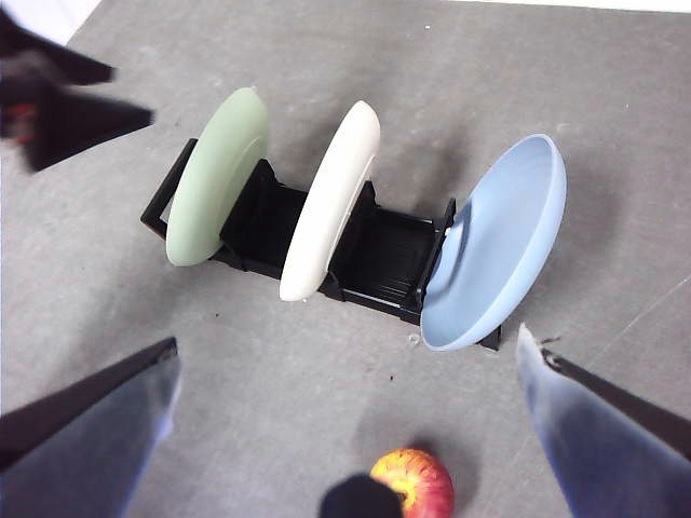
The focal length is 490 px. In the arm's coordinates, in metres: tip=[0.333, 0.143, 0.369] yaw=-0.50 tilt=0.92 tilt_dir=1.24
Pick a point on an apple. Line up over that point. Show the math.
Apple: at (421, 480)
Where the gripper would land: (428, 475)
Gap right in the picture: about -0.006 m
Gap up in the picture: about -0.003 m
Picture right, in the arm's axes = (cos(yaw), sin(yaw)) = (cos(-0.50), sin(-0.50)) = (0.878, -0.479)
Picture up, in the arm's axes = (-sin(yaw), cos(yaw)) = (0.479, 0.878)
Move = gap right * picture right + gap up * picture up = -0.006 * (0.878, -0.479) + (-0.003) * (0.479, 0.878) = (-0.007, 0.000) m
Goal = tip + move = (0.333, 0.143) + (-0.007, 0.000) = (0.326, 0.143) m
Length of the move = sqrt((-0.007)^2 + 0.000^2) = 0.007 m
Lined up already (within 0.02 m)? 0.007 < 0.02, so yes
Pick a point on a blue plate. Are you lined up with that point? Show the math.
Blue plate: at (500, 240)
Where the gripper would land: (428, 475)
Gap right in the picture: about 0.076 m
Gap up in the picture: about 0.182 m
Picture right, in the arm's axes = (cos(yaw), sin(yaw)) = (cos(-0.50), sin(-0.50)) = (0.878, -0.479)
Picture up, in the arm's axes = (-sin(yaw), cos(yaw)) = (0.479, 0.878)
Move = gap right * picture right + gap up * picture up = 0.076 * (0.878, -0.479) + 0.182 * (0.479, 0.878) = (0.154, 0.123) m
Goal = tip + move = (0.333, 0.143) + (0.154, 0.123) = (0.487, 0.266) m
Length of the move = sqrt(0.154^2 + 0.123^2) = 0.197 m
Lined up (within 0.02 m)? 0.197 >= 0.02, so no
